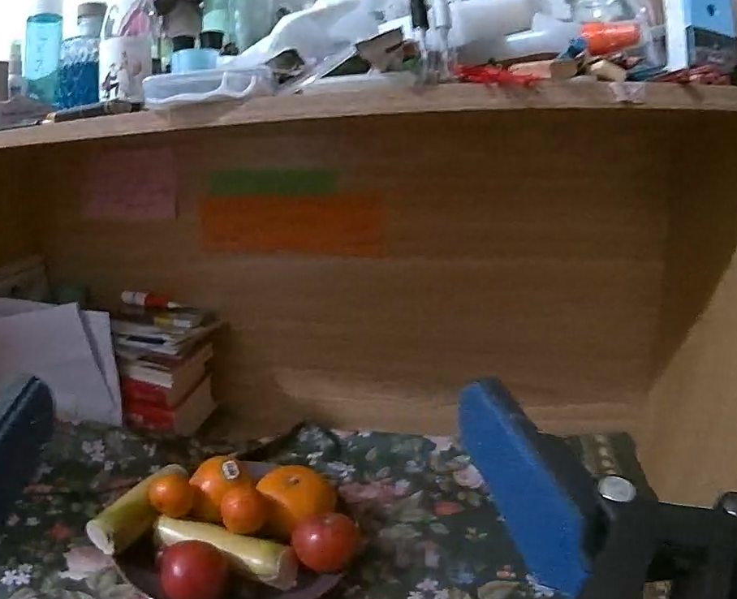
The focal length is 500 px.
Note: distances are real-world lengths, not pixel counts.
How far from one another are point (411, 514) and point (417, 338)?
19.2 centimetres

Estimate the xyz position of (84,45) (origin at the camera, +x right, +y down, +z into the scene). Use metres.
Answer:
(-0.238, -0.220, 0.342)

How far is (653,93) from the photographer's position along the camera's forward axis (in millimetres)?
242

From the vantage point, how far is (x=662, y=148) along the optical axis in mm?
438

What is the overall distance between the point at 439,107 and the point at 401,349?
32.0 cm

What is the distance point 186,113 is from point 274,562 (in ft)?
1.02

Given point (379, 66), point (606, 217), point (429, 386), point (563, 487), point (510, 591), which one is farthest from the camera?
point (429, 386)

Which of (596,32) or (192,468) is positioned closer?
(596,32)

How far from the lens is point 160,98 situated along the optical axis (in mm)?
281

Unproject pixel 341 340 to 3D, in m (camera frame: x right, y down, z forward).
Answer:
(-0.029, 0.045, 0.554)

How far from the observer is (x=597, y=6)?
31.8 cm

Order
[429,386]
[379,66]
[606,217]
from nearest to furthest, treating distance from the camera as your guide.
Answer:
1. [379,66]
2. [606,217]
3. [429,386]

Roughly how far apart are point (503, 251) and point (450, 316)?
0.09 meters

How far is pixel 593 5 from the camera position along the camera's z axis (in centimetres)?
31.9

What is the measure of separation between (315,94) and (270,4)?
0.578ft

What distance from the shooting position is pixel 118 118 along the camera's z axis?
30.0 centimetres

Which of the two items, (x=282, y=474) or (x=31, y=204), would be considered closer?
(x=282, y=474)

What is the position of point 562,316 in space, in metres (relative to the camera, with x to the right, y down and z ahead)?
(0.208, 0.021, 0.506)

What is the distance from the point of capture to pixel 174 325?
0.52 m

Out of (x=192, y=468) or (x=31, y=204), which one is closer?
(x=192, y=468)

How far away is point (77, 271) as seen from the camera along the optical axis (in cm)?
59.2

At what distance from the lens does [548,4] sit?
1.426ft

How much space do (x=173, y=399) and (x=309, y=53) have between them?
378 mm
